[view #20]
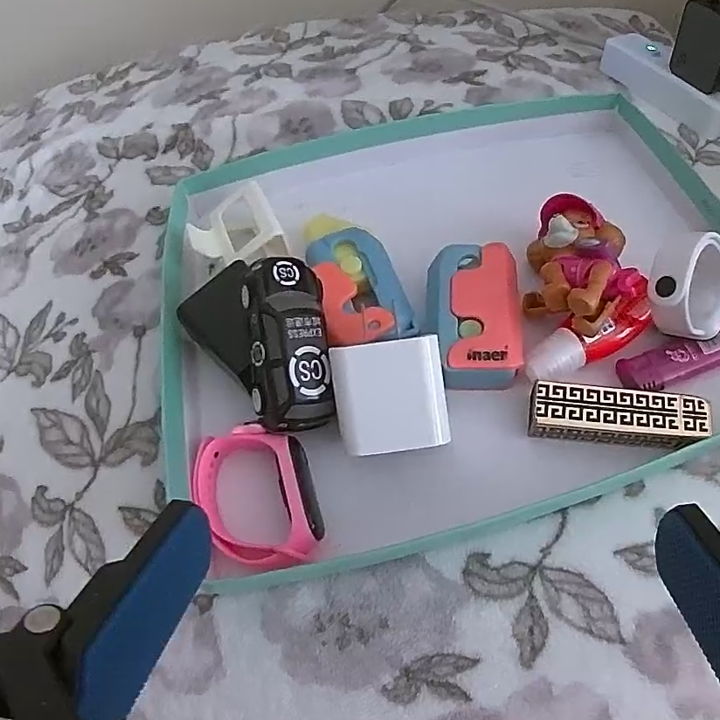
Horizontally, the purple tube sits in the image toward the right.
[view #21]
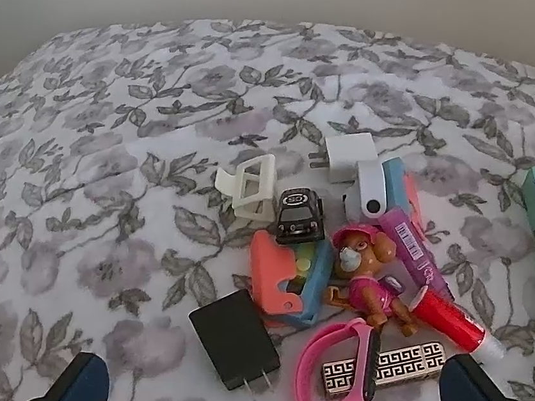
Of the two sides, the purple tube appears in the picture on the right.
